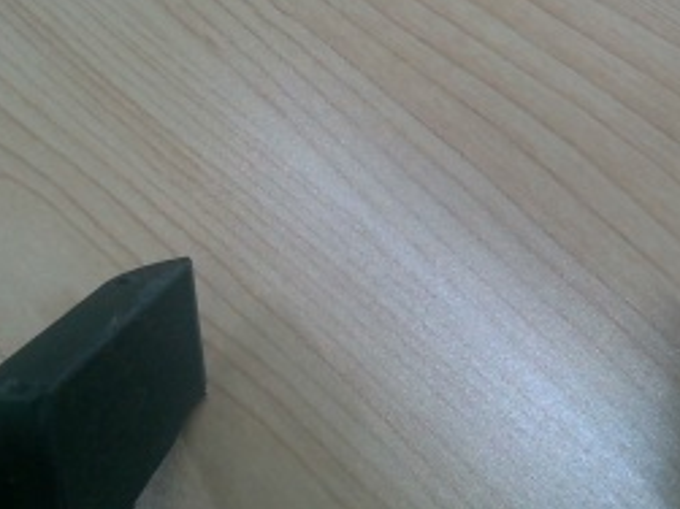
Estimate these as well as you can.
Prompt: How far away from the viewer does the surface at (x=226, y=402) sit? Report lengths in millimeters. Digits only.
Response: 101

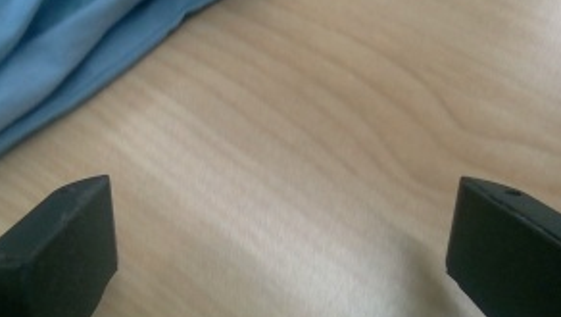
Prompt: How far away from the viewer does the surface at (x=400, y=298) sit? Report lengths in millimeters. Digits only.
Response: 109

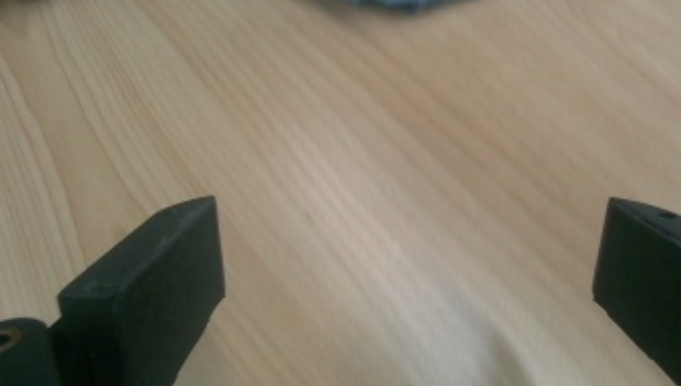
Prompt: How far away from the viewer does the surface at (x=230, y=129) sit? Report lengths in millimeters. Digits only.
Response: 181

